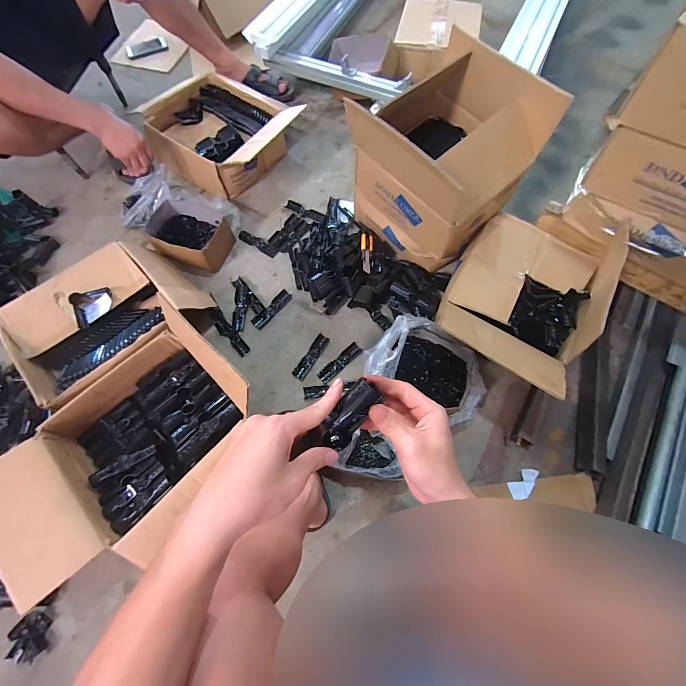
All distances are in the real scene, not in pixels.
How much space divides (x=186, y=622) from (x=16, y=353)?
0.798m

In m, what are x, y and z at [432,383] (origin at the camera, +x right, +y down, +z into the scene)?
(0.206, 0.092, 0.773)

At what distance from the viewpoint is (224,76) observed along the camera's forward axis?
43.17 inches

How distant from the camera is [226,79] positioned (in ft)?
3.604

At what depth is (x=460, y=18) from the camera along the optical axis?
1169mm

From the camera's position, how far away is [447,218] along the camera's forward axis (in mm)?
681

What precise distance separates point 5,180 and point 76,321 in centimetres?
73.3

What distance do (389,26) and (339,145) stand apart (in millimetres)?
684

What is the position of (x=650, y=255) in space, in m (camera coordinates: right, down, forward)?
(0.653, -0.186, 0.713)

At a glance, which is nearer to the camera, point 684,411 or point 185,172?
point 684,411

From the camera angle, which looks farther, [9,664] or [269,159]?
[269,159]

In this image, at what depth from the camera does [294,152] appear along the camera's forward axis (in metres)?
1.140

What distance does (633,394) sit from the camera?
30.47 inches

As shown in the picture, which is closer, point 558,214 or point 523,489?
point 523,489

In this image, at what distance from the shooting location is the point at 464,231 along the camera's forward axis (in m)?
0.766

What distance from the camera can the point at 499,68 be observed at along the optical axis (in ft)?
2.261

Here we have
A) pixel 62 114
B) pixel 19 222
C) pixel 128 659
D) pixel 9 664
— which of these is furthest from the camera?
pixel 19 222

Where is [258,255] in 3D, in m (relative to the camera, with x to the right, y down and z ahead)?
(-0.243, -0.252, 0.965)

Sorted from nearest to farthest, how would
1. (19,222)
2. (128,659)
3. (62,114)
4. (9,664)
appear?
(128,659) < (9,664) < (62,114) < (19,222)

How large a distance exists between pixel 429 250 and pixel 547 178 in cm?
56.9

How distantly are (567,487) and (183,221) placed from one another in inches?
47.65

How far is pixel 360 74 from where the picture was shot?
104.4cm

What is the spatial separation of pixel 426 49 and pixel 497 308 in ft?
3.295
